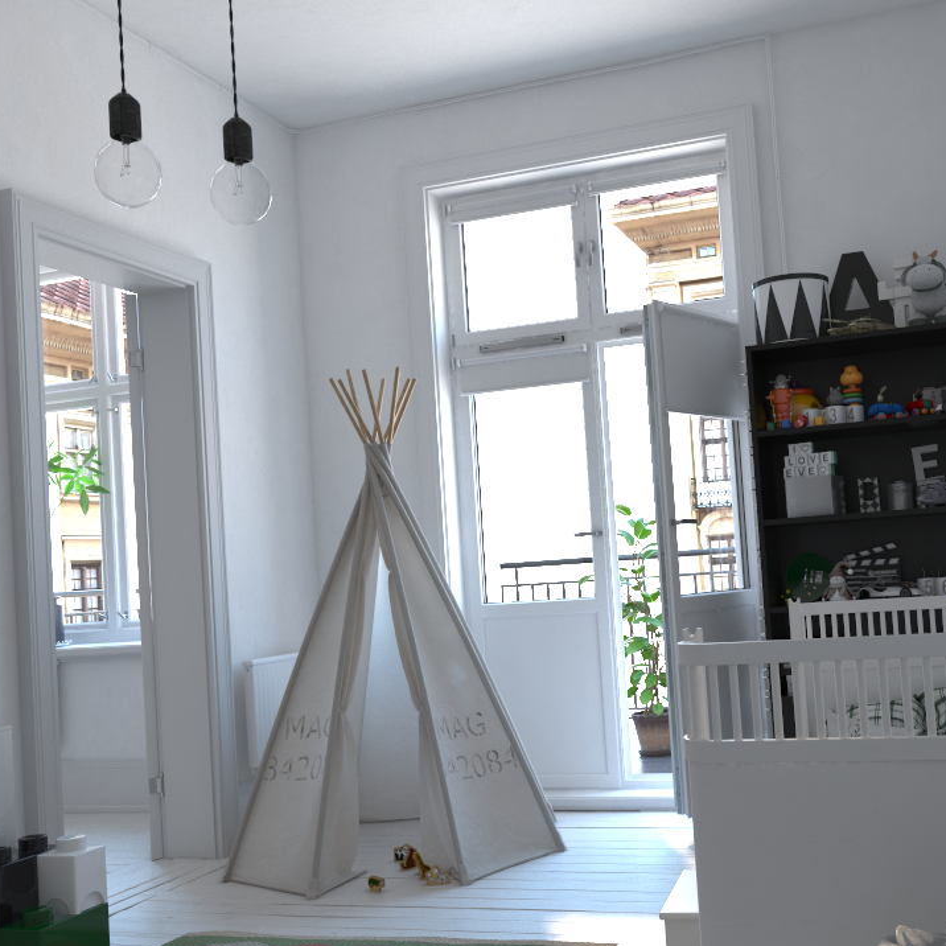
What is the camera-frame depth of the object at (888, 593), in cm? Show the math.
Edge pixels: (856, 595), (921, 592)
Physical span parallel to the image plane ≈ 22.1 cm
Span in the image = √((921 - 856)² + (595 - 592)²) = 65 px
Focal length ≈ 1170 px
Depth = focal length × physical span / span in the image = 1170 × 22.1 / 65 = 397.8 cm
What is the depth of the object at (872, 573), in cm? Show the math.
Edge pixels: (844, 570), (900, 570)
Physical span parallel to the image plane ≈ 19.9 cm
Span in the image = 900 - 844 = 56 px
Depth = focal length × physical span / span in the image = 1170 × 19.9 / 56 = 415.8 cm
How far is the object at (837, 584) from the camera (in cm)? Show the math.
Edge pixels: (841, 560), (841, 602)
Physical span parallel to the image plane ≈ 13.9 cm
Span in the image = 602 - 560 = 42 px
Depth = focal length × physical span / span in the image = 1170 × 13.9 / 42 = 387.2 cm
